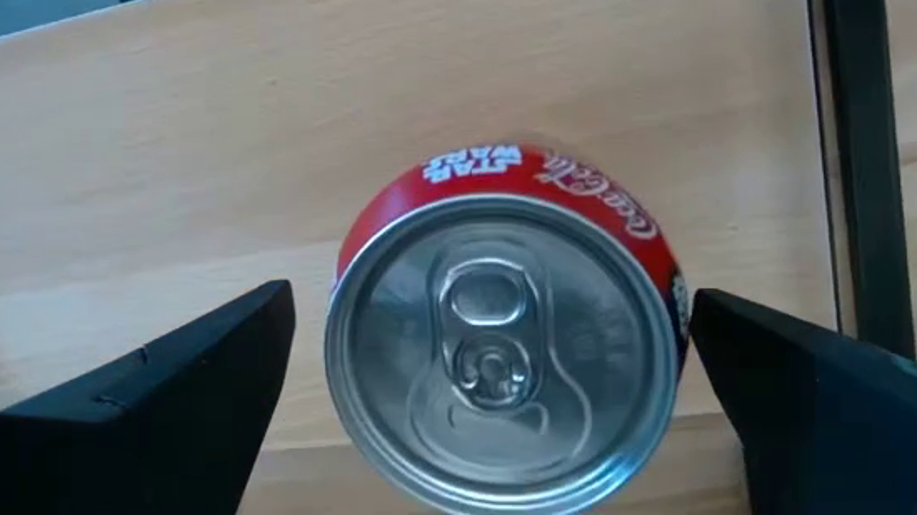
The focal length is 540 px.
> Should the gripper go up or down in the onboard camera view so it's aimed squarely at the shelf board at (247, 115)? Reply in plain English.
The answer is up.
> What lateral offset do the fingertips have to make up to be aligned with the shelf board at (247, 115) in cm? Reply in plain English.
Roughly 9.2 centimeters to the left.
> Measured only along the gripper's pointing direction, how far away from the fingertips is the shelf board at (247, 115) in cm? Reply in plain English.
11.3 centimeters ahead.
